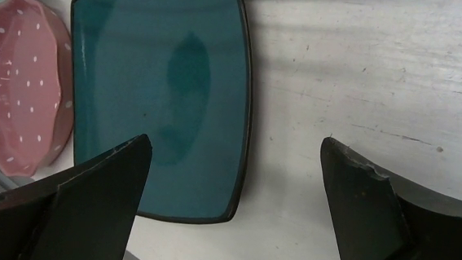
To get the pink plate at (30, 79) over to the teal square plate at (162, 63), would it have to go right or left in the image? -> right
Which is it for the teal square plate at (162, 63) to reach the pink plate at (30, 79): farther from the camera, or closer to it? -> farther
